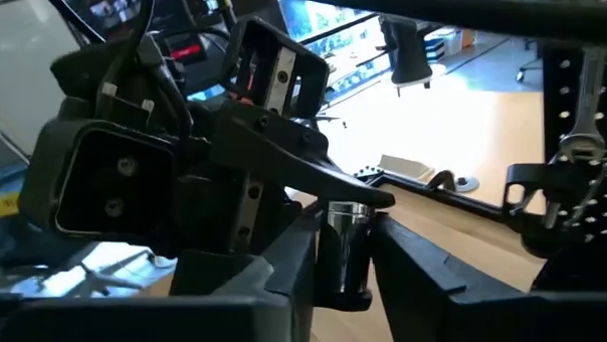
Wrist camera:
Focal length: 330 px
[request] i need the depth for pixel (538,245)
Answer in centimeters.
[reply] 31.5
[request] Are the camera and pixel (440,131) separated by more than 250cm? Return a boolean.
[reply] false
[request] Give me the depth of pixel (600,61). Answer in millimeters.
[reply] 240
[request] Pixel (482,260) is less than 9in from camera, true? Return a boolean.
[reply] false
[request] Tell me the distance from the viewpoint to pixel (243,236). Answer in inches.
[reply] 6.3
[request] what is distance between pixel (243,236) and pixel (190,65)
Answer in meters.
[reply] 0.989
